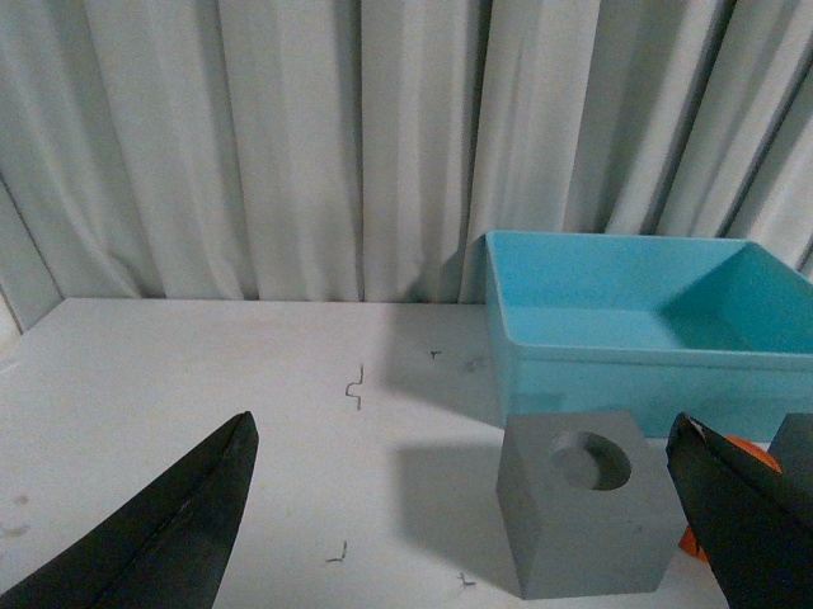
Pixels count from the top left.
1. Looking at this frame, should the TCP go left to align with the cube at pixel <593, 519>?
nope
2. For the gripper to line up with the cube at pixel <593, 519>, what vertical move in the tool frame is needed, in mm?
179 millimetres down
3. fingertips to the cube at pixel <593, 519>, forward component along the approach axis only, in mm?
113 millimetres
